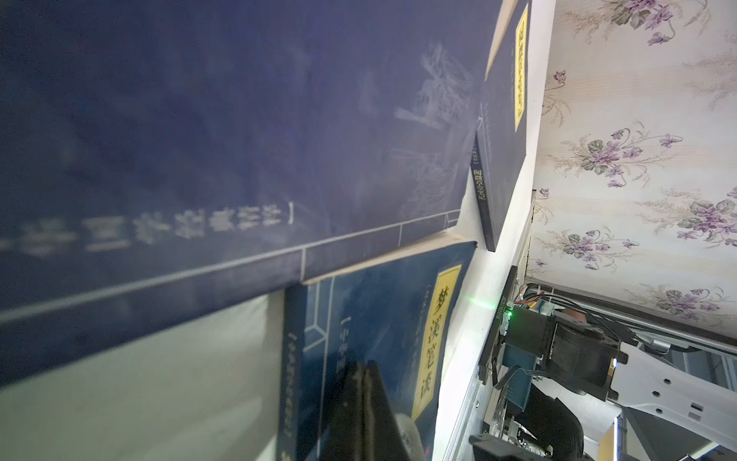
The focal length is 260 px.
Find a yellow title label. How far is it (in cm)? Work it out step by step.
Position in the image: (446, 281)
Endpoints: (416, 418), (449, 268)
Apparent size = sqrt((449 - 416)^2 + (418 - 268)^2) = 154 px
Actual size ≈ 8.5 cm
Depth = focal length * actual size / apparent size = 260 * 8.5 / 154 = 14.4 cm
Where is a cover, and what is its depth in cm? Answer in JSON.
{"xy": [234, 146], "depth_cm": 4.5}
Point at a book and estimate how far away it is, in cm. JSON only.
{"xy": [374, 311], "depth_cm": 9.7}
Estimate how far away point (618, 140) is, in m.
0.50
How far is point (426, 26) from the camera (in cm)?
8.1
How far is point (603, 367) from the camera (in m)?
0.35
